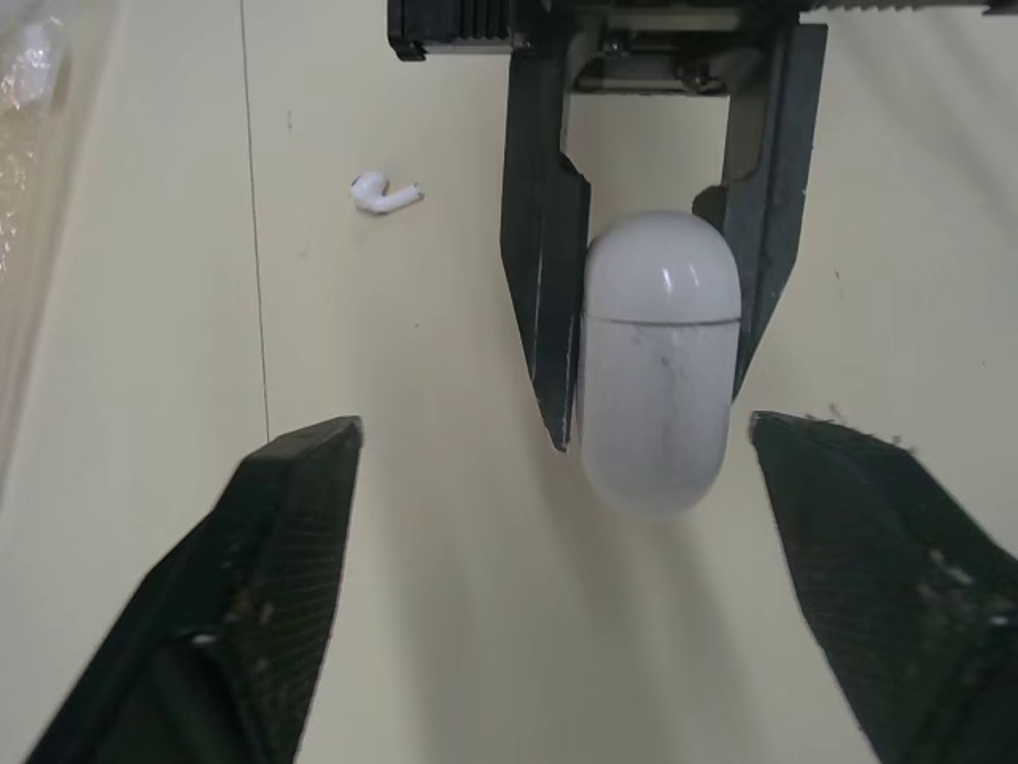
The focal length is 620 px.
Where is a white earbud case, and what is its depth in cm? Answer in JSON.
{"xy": [660, 373], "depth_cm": 8.9}
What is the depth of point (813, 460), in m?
0.08
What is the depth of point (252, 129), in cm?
30.2
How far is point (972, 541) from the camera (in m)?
0.06
